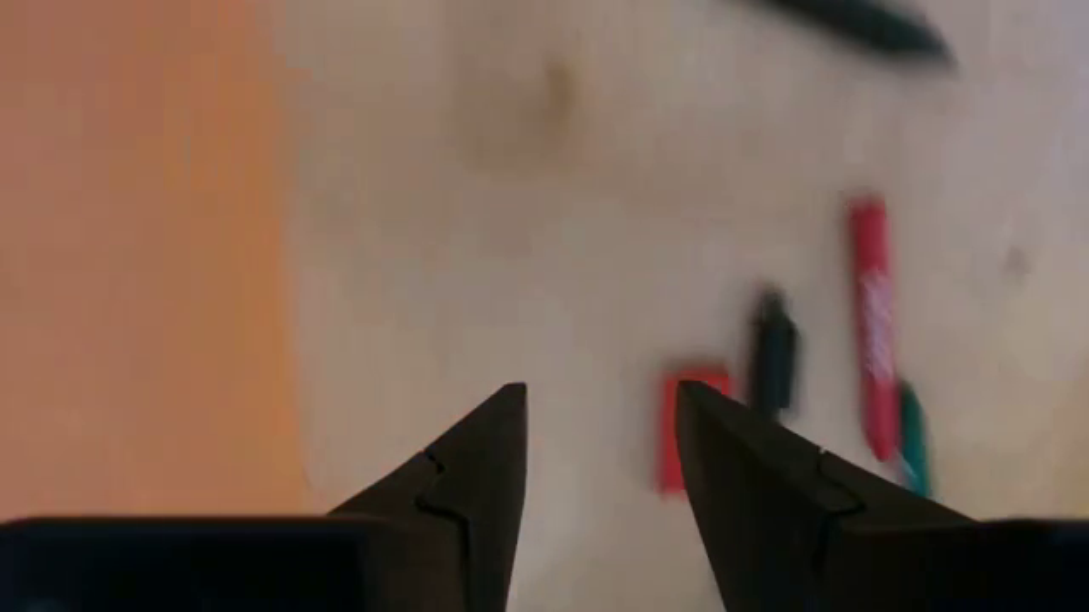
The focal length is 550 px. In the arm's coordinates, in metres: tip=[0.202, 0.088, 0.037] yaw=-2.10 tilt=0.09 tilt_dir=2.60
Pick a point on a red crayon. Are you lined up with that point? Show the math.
Red crayon: at (872, 323)
Going straight down, the gripper lands at: (586, 299)
Offset right in the image: about 0.083 m
Offset up in the image: about -0.008 m
Image right, in the arm's axes = (cos(yaw), sin(yaw)) = (cos(-2.10), sin(-2.10)) = (-0.505, -0.863)
Image up, in the arm's axes = (-sin(yaw), cos(yaw)) = (0.863, -0.505)
Move = offset right * image right + offset up * image up = 0.083 * (-0.505, -0.863) + (-0.008) * (0.863, -0.505) = (-0.049, -0.068) m
New position = tip + move = (0.202, 0.088) + (-0.049, -0.068) = (0.153, 0.020) m
Distance to move = sqrt((-0.049)^2 + (-0.068)^2) = 0.084 m
Lined up (within 0.02 m)? 0.084 >= 0.02, so no
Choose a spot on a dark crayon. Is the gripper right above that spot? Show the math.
Dark crayon: at (775, 347)
Going straight down, the gripper lands at: (586, 299)
Offset right in the image: about 0.054 m
Offset up in the image: about -0.013 m
Image right, in the arm's axes = (cos(yaw), sin(yaw)) = (cos(-2.10), sin(-2.10)) = (-0.505, -0.863)
Image up, in the arm's axes = (-sin(yaw), cos(yaw)) = (0.863, -0.505)
Move = offset right * image right + offset up * image up = 0.054 * (-0.505, -0.863) + (-0.013) * (0.863, -0.505) = (-0.038, -0.040) m
New position = tip + move = (0.202, 0.088) + (-0.038, -0.040) = (0.164, 0.048) m
Distance to move = sqrt((-0.038)^2 + (-0.040)^2) = 0.055 m
Lined up (within 0.02 m)? 0.055 >= 0.02, so no
